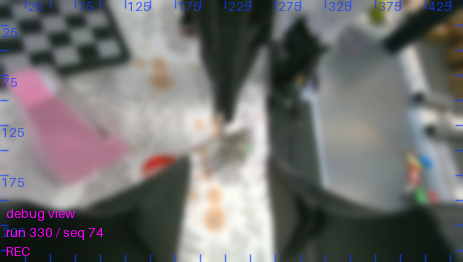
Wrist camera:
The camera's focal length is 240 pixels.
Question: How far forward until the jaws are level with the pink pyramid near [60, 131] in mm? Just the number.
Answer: 85

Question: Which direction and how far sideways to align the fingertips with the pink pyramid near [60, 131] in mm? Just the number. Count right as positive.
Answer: -188

